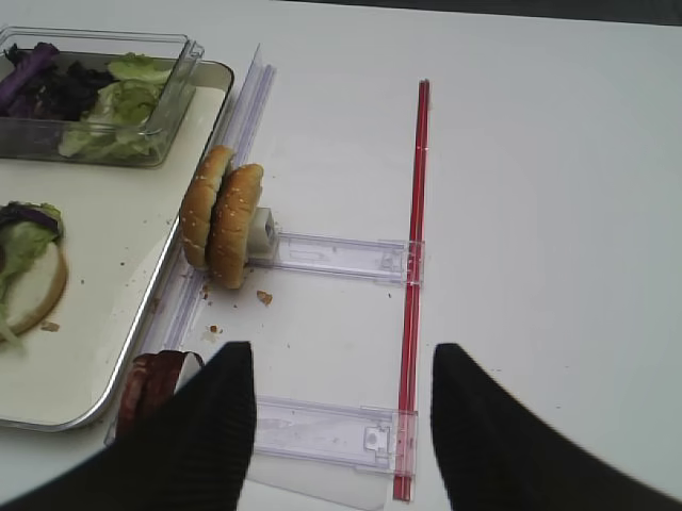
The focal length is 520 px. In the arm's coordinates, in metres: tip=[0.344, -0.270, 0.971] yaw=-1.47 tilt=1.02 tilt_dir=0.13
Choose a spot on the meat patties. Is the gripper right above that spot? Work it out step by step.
Meat patties: at (150, 389)
Spot straight below the gripper: below the image
Error right in the image ≈ -0.109 m
Error up in the image ≈ 0.051 m
Image right, in the arm's axes = (cos(yaw), sin(yaw)) = (cos(-1.47), sin(-1.47)) = (0.101, -0.995)
Image up, in the arm's axes = (-sin(yaw), cos(yaw)) = (0.995, 0.101)
Move = error right · image right + error up · image up = -0.109 · (0.101, -0.995) + 0.051 · (0.995, 0.101) = (0.040, 0.114) m
Goal = tip + move = (0.344, -0.270) + (0.040, 0.114) = (0.384, -0.156) m
Length of the move = √(0.040² + 0.114²) = 0.121 m
Lined up (within 0.02 m)? 0.121 ≥ 0.02, so no
